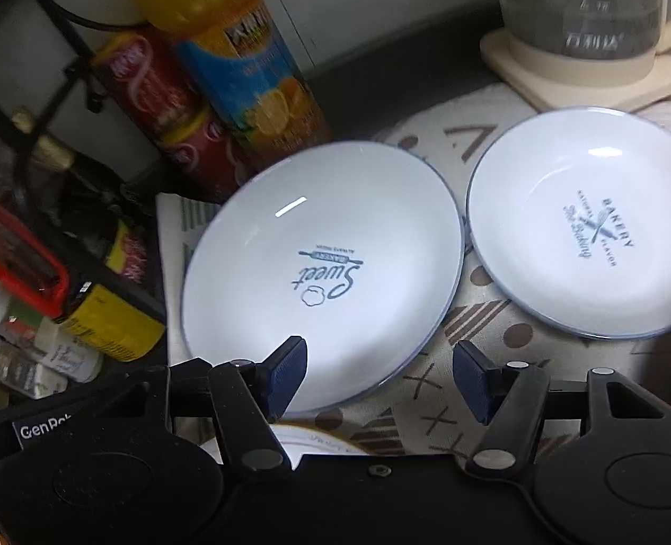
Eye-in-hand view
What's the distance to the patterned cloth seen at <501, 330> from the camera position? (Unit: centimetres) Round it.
The depth is 21 centimeters.
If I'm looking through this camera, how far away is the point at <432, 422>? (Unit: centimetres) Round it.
Its depth is about 20 centimeters.
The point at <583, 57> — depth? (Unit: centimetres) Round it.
21 centimeters from the camera.
